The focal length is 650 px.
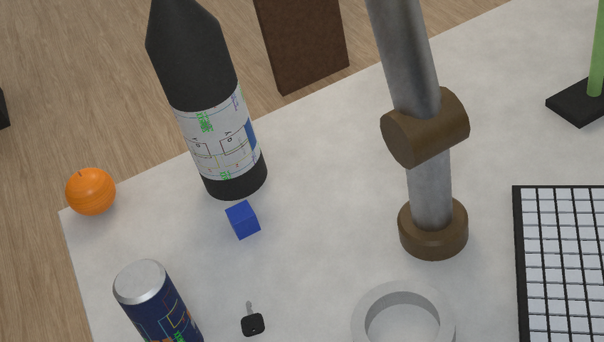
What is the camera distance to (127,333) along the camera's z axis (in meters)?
0.750

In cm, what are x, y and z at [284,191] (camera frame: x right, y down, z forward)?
(-2.3, 2.7, 86.2)

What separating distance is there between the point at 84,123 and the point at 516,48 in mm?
1982

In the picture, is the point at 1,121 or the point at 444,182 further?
the point at 1,121

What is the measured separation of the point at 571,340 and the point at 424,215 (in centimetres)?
18.8

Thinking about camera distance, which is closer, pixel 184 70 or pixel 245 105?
pixel 184 70

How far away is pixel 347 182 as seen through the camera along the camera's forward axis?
85.0cm

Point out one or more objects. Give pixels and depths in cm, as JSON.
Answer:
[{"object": "key", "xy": [252, 322], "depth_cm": 72.3}, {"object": "cube", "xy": [243, 219], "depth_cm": 79.8}]

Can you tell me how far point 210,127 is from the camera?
0.779 meters

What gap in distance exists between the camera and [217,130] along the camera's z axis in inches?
30.88

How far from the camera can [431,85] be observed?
1.984 ft

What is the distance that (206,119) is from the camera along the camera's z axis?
77.0 cm

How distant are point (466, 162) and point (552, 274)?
203 millimetres

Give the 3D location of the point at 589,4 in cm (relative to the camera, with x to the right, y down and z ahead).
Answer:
(44.8, -25.9, 102.0)

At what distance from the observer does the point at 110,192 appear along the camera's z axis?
0.876 meters

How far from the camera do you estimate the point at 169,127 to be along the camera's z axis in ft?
8.035

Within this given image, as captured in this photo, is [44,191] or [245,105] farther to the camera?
[44,191]

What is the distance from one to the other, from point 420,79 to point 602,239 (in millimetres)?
281
